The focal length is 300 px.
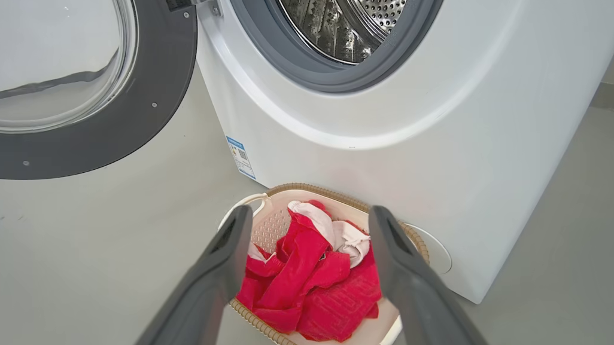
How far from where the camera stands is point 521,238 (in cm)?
54.7

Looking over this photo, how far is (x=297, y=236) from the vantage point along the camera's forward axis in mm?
527

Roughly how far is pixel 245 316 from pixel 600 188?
2.437 ft

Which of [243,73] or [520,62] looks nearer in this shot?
[520,62]

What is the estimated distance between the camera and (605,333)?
1.364 feet

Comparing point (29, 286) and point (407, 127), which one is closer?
point (407, 127)

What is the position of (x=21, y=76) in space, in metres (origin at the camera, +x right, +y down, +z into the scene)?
(-0.382, -0.128, 0.368)

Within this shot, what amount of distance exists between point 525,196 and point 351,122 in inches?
8.80

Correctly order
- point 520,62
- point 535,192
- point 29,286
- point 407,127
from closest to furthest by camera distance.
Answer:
point 520,62 < point 535,192 < point 407,127 < point 29,286

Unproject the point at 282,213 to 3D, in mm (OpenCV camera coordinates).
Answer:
(-45, 76, 546)

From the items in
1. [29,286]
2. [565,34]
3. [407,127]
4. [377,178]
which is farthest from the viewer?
[29,286]

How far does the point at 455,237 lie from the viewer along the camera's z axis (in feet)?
1.293

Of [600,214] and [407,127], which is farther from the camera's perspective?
[600,214]

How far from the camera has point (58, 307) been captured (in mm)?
568

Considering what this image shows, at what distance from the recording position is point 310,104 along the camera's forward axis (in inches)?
18.28

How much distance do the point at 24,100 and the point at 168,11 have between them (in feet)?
0.781

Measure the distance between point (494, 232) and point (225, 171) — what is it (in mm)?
665

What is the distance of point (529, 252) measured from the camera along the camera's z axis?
0.526m

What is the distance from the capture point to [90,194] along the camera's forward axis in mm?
846

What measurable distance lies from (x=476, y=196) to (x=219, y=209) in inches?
22.24

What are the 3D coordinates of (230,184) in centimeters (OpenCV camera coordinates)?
(-20.7, 3.1, 78.8)

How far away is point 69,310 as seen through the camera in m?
0.560

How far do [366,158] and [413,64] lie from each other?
14.6cm
